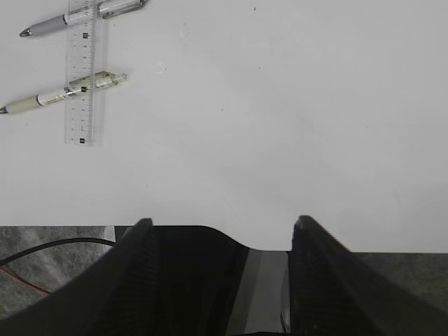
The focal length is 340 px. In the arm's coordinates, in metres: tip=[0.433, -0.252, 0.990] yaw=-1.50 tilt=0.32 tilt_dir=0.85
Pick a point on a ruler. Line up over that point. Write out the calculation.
Ruler: pixel (81, 33)
Spot straight below the gripper: (267, 139)
Offset right in the picture ~ -0.178 m
Offset up in the picture ~ 0.096 m
Picture right, in the arm's axes = (cos(yaw), sin(yaw)) = (cos(-1.50), sin(-1.50)) = (0.071, -0.997)
Picture up, in the arm's axes = (-sin(yaw), cos(yaw)) = (0.997, 0.071)
Move = offset right * picture right + offset up * picture up = -0.178 * (0.071, -0.997) + 0.096 * (0.997, 0.071) = (0.083, 0.184) m
New position = tip + move = (0.433, -0.252) + (0.083, 0.184) = (0.516, -0.068) m
Length of the move = sqrt(0.083**2 + 0.184**2) = 0.202 m
Lined up before the move (within 0.02 m)? 0.202 >= 0.02, so no
